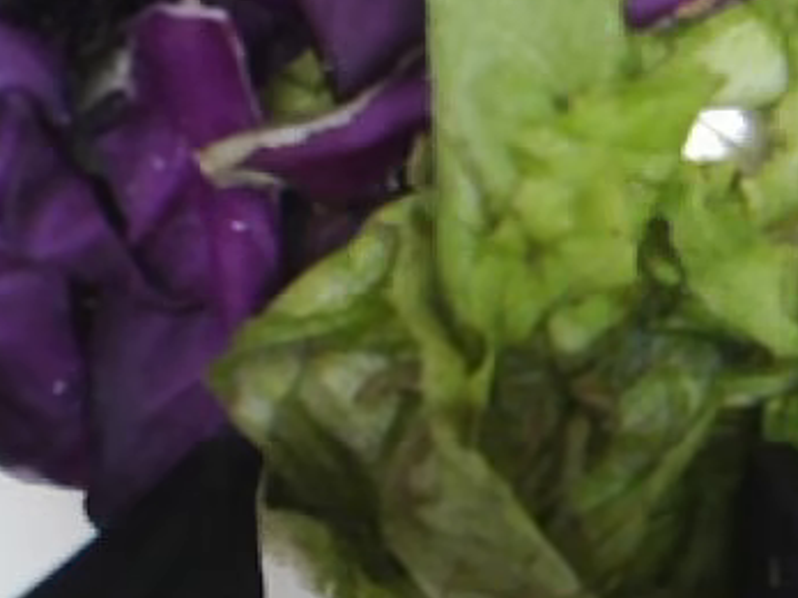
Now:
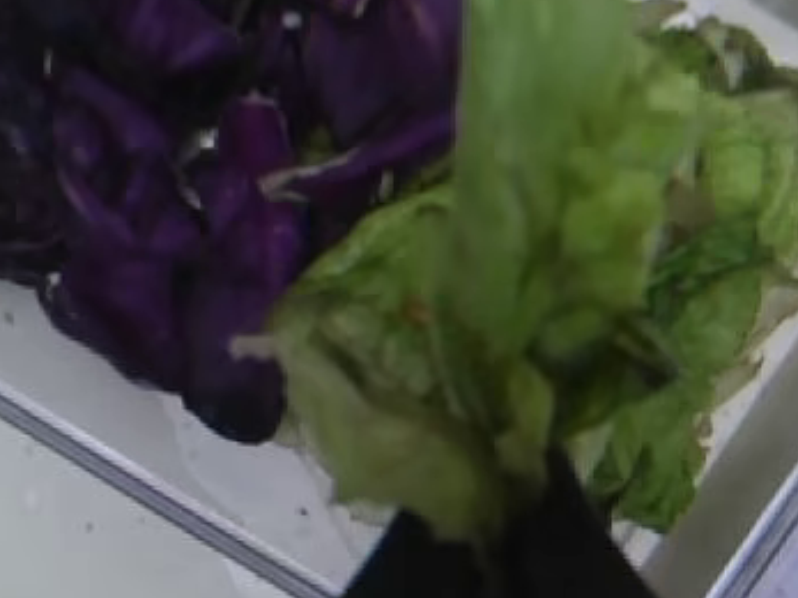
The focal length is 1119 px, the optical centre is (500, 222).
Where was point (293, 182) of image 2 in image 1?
[256, 156]
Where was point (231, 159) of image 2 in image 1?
[156, 110]
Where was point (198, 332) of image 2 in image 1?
[111, 387]
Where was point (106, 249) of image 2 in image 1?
out of view
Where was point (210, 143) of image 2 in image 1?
[121, 81]
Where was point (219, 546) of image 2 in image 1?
out of view
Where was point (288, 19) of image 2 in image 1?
out of view
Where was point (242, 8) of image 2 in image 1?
out of view
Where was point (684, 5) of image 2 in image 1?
out of view
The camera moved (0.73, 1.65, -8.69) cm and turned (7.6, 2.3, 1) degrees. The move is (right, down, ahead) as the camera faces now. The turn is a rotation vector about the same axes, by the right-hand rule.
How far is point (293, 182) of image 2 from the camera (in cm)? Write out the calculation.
Same point in image 1: (256, 156)
Lens distortion: small
Without the rotation = (256, 156) rotated by (-7.6, -2.3, -1) degrees = (208, 309)
Parallax in y = 309 − 182 = 127 px
Pixels from centre = 309 − 222 = 87 px
Depth = (focal length × move down − pixels from centre × move ahead) ÷ parallax = (1119 × 1.65 − 87 × (-8.69)) ÷ 127 = (1846.35 − (-756.03)) ÷ 127 = 2602.38 ÷ 127 = 20.5 cm
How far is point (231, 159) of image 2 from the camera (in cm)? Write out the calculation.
Same point in image 1: (156, 110)
Lens distortion: small
Without the rotation = (156, 110) rotated by (-7.6, -2.3, -1) degrees = (107, 265)
Parallax in x = 107 − 231 = -124 px
Pixels from centre = 107 − 500 = -393 px
Depth = (focal length × move right − pixels from centre × move ahead) ÷ parallax = (1119 × 0.73 − (-393) × (-8.69)) ÷ (-124) = (816.87 − 3415.17) ÷ (-124) = -2598.3 ÷ (-124) = 21.0 cm
